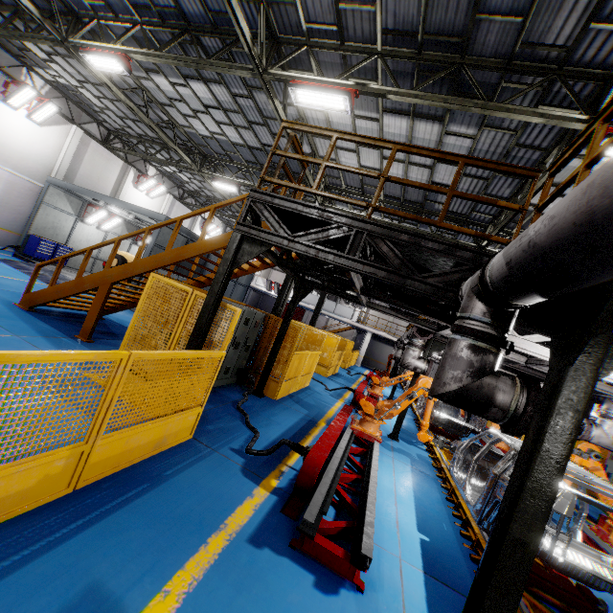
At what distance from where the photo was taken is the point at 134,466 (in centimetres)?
381

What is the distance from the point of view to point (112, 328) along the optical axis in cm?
968

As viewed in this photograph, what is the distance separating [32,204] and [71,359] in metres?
20.8

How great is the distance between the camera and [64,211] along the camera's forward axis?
1700 centimetres

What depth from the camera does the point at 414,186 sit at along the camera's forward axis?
15.0 ft

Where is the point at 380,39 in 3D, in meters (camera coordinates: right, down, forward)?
(1.71, -6.15, 7.06)

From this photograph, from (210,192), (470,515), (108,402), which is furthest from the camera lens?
(210,192)

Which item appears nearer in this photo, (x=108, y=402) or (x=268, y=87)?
(x=108, y=402)

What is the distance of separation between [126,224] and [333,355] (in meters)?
16.5

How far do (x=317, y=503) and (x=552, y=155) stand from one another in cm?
1019

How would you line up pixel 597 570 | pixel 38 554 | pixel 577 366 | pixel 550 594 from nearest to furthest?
pixel 577 366 < pixel 38 554 < pixel 597 570 < pixel 550 594

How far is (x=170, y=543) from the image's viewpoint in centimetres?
296

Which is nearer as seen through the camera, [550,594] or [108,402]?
[108,402]

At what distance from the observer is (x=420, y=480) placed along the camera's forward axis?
23.3 ft

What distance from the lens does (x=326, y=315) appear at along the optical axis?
36.7 meters

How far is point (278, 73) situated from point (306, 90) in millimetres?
1208

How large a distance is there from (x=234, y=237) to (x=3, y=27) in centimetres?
1474

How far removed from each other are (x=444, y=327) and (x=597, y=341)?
5396 millimetres

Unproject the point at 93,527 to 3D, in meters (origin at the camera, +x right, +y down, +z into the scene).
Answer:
(-1.95, 2.02, 2.81)

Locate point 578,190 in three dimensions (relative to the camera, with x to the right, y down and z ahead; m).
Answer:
(1.25, -0.53, 1.41)

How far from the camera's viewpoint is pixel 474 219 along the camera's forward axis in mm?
13273

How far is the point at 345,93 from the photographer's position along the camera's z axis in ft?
23.4
